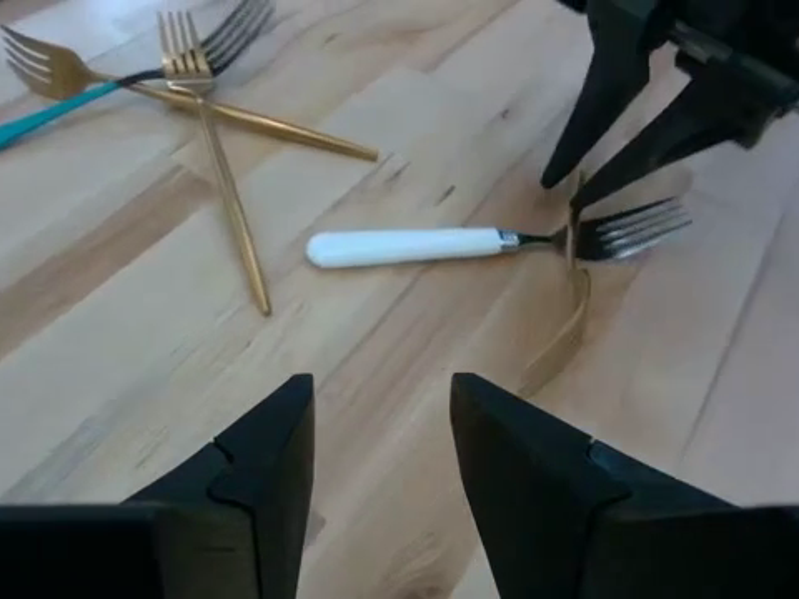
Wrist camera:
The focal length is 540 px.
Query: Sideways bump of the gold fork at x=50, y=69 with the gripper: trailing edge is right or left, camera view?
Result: Right.
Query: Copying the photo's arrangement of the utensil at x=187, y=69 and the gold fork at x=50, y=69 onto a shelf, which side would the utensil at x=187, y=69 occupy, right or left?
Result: Right.
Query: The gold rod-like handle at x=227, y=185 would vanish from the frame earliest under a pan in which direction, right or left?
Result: Right.
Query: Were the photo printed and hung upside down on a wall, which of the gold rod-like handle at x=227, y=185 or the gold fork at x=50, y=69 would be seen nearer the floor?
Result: The gold fork.
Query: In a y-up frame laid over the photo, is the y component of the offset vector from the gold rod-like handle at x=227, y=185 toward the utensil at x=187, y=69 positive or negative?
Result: Positive.
